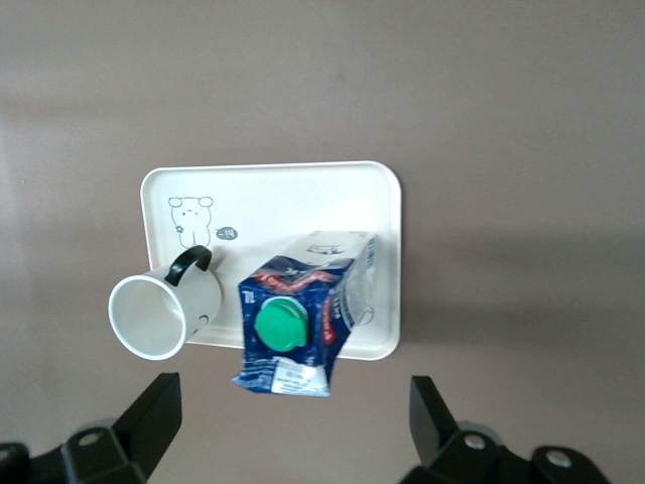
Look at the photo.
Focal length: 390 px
1. If every pixel's x is replaced by image width minus x, does the cup located at (157, 308) then sit to the right or left of the green cap located at (280, 320)?
A. right B. left
A
2. To close the horizontal gap between the cup located at (157, 308) and the gripper by moving only the gripper, should it be shifted left or right?
A. left B. right
A
3. Which of the green cap located at (280, 320) or the cup located at (157, 308) could the wrist camera touch with a longer straight move?
A. the cup B. the green cap
A
